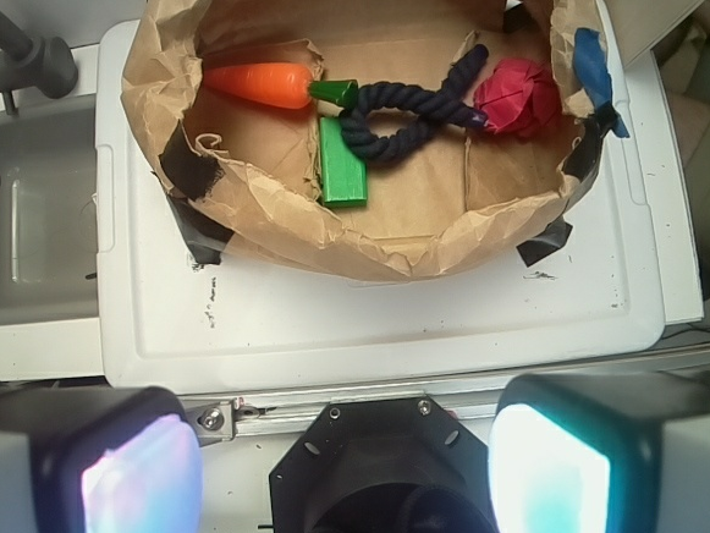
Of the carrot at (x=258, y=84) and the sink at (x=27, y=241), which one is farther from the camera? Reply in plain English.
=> Ranking the sink at (x=27, y=241) and the carrot at (x=258, y=84) by depth, the farther comes out as the sink.
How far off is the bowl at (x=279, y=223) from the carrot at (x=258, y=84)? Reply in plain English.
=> A straight line from the carrot at (x=258, y=84) to the bowl at (x=279, y=223) would be 15.1 cm long.
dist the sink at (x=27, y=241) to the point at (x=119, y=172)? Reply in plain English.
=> Measured in 3D, the distance from the sink at (x=27, y=241) to the point at (x=119, y=172) is 15.5 cm.
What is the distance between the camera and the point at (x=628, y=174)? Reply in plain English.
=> The camera is separated from the point at (x=628, y=174) by 31.0 cm.
